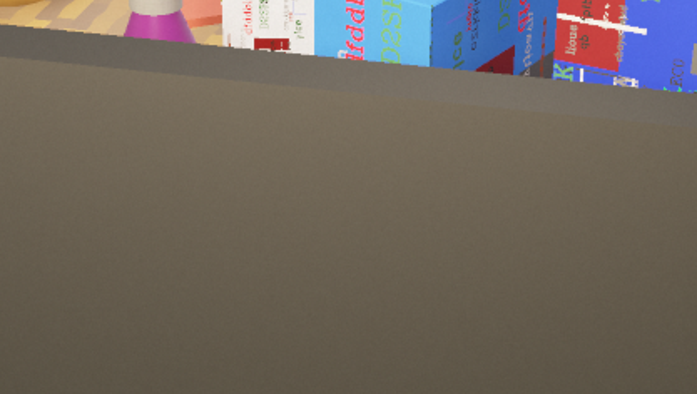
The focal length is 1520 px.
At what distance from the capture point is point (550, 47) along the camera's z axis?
0.782 metres

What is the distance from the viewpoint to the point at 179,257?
40.9cm

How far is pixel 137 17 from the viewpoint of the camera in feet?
2.789

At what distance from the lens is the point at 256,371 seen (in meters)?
0.422

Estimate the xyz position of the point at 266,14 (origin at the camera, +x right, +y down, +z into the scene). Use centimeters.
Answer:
(-4.8, -10.8, 90.3)

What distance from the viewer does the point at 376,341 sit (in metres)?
0.408

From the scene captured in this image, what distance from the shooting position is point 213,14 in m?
1.162

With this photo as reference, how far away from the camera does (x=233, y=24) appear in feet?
2.977

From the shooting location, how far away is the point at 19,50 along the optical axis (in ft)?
1.295

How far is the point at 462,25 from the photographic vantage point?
697mm
